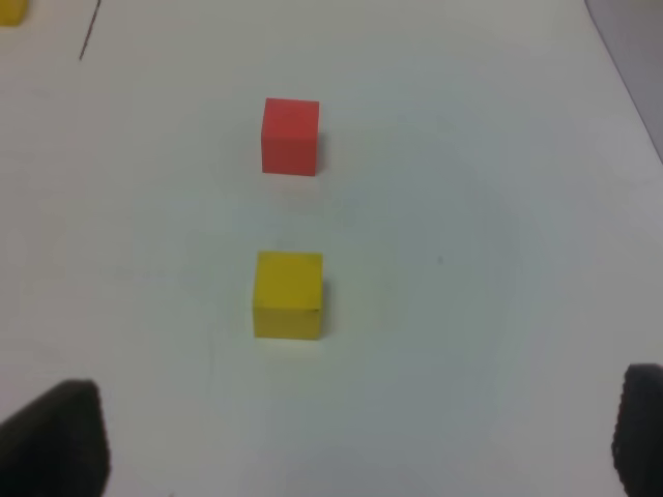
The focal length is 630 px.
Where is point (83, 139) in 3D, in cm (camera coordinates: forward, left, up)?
(49.0, 19.3, 8.5)

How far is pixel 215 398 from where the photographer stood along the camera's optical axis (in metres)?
0.37

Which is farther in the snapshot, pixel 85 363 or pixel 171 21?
pixel 171 21

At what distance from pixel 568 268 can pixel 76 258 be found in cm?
33.6

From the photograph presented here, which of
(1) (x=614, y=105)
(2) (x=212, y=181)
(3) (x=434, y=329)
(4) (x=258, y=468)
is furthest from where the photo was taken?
(1) (x=614, y=105)

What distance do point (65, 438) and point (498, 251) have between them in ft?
1.26

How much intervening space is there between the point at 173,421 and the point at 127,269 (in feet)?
0.37

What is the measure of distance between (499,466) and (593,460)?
0.05 metres

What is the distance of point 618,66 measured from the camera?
0.60 m

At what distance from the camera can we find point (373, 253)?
442 millimetres

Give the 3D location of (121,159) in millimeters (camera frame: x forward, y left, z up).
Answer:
(480, 160, 68)

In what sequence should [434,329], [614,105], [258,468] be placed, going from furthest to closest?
[614,105] → [434,329] → [258,468]

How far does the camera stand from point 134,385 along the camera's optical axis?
1.213ft

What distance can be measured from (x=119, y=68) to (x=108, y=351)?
276 mm

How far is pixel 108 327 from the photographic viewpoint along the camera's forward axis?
392mm

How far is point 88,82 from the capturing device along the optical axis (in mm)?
532

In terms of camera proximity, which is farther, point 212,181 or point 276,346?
point 212,181

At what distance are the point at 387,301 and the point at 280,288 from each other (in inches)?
3.23

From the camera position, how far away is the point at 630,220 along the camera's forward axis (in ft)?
1.56

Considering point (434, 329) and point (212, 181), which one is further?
point (212, 181)

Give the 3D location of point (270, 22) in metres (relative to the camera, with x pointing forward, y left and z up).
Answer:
(0.603, 0.060, 0.216)

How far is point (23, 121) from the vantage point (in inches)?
19.59

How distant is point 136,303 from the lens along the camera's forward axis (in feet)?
1.32
